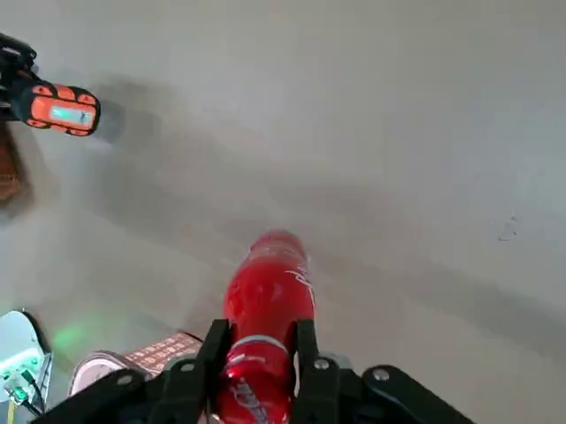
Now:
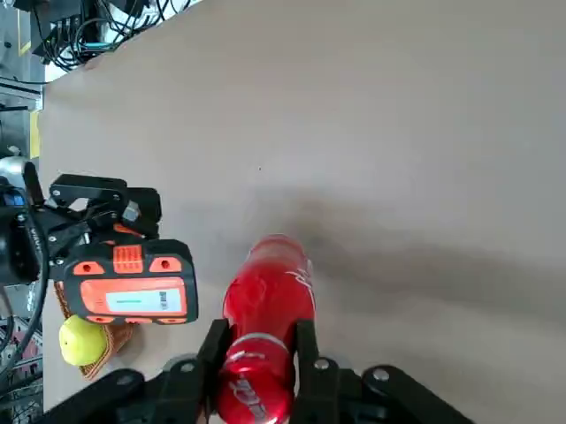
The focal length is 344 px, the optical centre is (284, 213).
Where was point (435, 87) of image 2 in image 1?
[311, 33]
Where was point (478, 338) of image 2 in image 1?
[293, 215]
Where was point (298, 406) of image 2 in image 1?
on the gripper
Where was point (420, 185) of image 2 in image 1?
[284, 105]
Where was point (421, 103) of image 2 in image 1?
[299, 42]
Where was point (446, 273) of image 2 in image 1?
[285, 170]
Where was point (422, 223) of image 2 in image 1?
[279, 133]
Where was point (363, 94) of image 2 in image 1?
[263, 20]
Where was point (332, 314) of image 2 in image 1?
[205, 189]
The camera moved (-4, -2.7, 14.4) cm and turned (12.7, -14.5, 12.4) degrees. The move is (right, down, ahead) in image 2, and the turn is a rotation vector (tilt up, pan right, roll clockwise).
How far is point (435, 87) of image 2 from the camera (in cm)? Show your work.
Match in image 1: (311, 33)
Lens distortion: small
With the camera's turn undone = (311, 33) rotated by (-12.7, 14.5, -12.4) degrees = (365, 106)
Shift in x = 365 - 435 = -70 px
Pixels from centre = 365 - 284 = 81 px
Depth = (focal length × move right - pixels from centre × move ahead) / shift = (344 × (-4) - 81 × 14.4) / (-70) = (-1376 - 1166.4) / (-70) = -2542.4 / (-70) = 36.3 cm
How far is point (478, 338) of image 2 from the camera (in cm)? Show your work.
Match in image 1: (293, 215)
Lens distortion: small
With the camera's turn undone = (293, 215) rotated by (-12.7, 14.5, -12.4) degrees = (393, 282)
Shift in x = 393 - 478 = -85 px
Pixels from centre = 393 - 284 = 109 px
Depth = (focal length × move right - pixels from centre × move ahead) / shift = (344 × (-4) - 109 × 14.4) / (-85) = (-1376 - 1569.6) / (-85) = -2945.6 / (-85) = 34.7 cm
